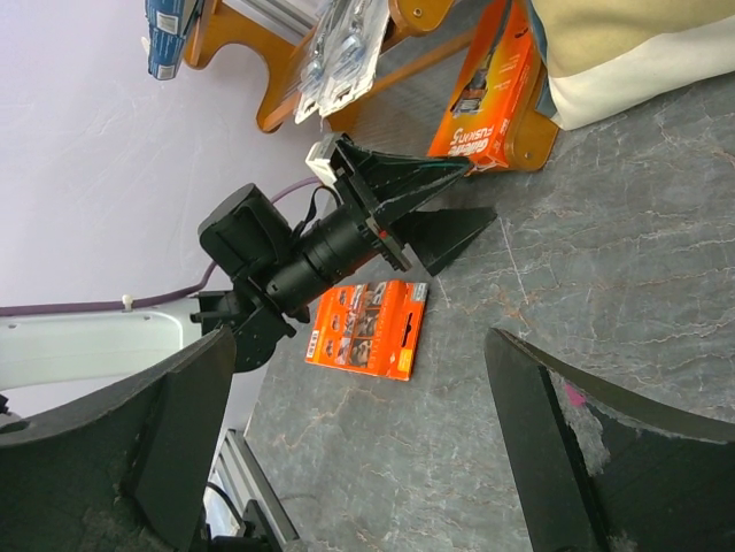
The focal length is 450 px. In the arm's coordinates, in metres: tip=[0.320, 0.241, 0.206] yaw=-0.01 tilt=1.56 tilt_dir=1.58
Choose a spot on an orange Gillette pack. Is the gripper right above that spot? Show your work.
Orange Gillette pack: pixel (369, 324)
Spot straight below the gripper: (654, 448)
Error right in the picture ≈ -0.217 m
Error up in the picture ≈ 0.183 m
Picture right, in the arm's axes = (cos(yaw), sin(yaw)) = (cos(-0.01), sin(-0.01)) = (1.000, -0.010)
Picture up, in the arm's axes = (-sin(yaw), cos(yaw)) = (0.010, 1.000)
Move = error right × picture right + error up × picture up = -0.217 × (1.000, -0.010) + 0.183 × (0.010, 1.000) = (-0.215, 0.185) m
Target = tip + move = (0.320, 0.241) + (-0.215, 0.185) = (0.105, 0.426) m
Distance to move = √((-0.215)² + 0.185²) = 0.284 m
Lined up (within 0.02 m)? 0.284 ≥ 0.02, so no
